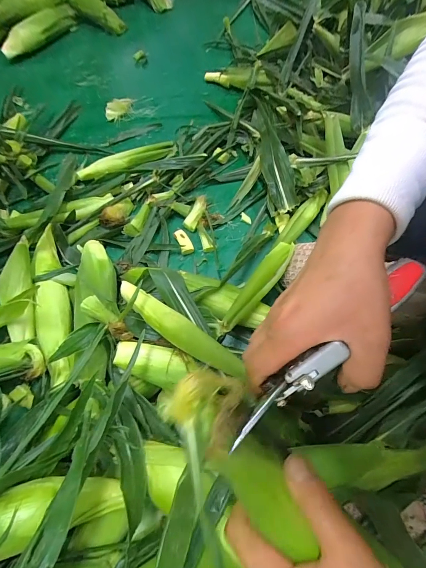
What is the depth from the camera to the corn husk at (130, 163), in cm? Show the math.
Edge pixels: (76, 176), (173, 146)
Physical size across the view ≈ 20.9 cm
Apparent size = √((173 - 76)² + (176 - 146)²) = 102 px
Focal length ≈ 300 px
Depth = focal length × physical size / apparent size = 300 × 20.9 / 102 = 61.5 cm
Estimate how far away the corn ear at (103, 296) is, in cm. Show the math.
Edge pixels: (92, 239), (119, 339)
Physical size across the view ≈ 14.9 cm
Apparent size = √((119 - 92)² + (339 - 239)²) = 104 px
Depth = focal length × physical size / apparent size = 300 × 14.9 / 104 = 43.0 cm
